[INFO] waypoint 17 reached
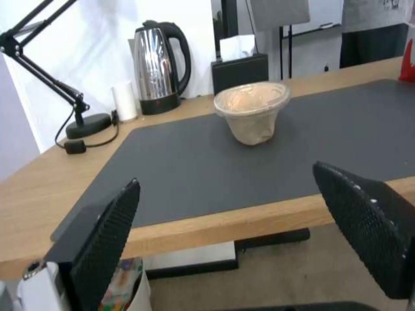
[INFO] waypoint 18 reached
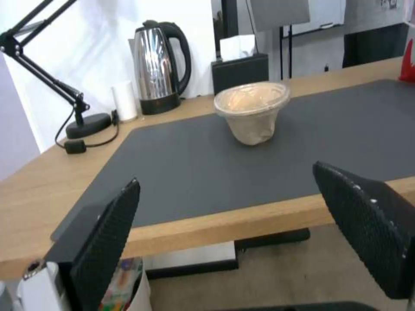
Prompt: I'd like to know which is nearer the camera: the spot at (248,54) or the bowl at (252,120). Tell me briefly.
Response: The bowl at (252,120), by the look of it.

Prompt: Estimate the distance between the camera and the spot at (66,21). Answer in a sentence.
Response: The depth is 808 mm.

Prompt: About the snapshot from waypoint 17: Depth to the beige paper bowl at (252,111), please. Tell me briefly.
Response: Estimated at 343 mm.

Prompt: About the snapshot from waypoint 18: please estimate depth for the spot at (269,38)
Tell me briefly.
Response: Estimated at 2623 mm.

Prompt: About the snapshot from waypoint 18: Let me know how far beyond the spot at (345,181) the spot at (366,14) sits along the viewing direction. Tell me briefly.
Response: 965 mm farther.

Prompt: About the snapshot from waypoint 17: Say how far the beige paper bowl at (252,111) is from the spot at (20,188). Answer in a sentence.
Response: That's roughly 498 mm.

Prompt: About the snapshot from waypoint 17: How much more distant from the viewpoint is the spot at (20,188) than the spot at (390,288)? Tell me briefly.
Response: Roughly 372 mm farther from the camera.

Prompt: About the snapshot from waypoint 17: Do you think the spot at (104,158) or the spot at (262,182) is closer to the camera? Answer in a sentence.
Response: The spot at (262,182) is closest.

